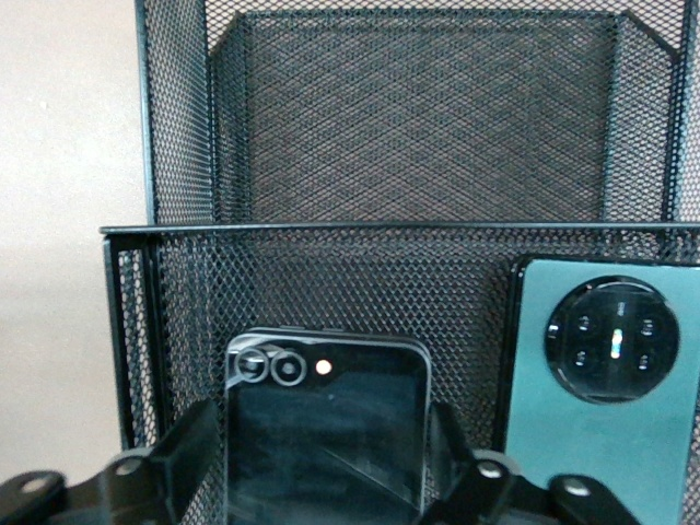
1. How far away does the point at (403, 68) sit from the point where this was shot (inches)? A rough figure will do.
About 11 in.
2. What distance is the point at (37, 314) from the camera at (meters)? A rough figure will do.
It's about 0.29 m away.
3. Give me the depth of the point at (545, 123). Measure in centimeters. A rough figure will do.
28 cm.
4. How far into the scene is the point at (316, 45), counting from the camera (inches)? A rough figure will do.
Roughly 11 in.
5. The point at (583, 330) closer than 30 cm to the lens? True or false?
True
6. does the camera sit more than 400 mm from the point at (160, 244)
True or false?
False
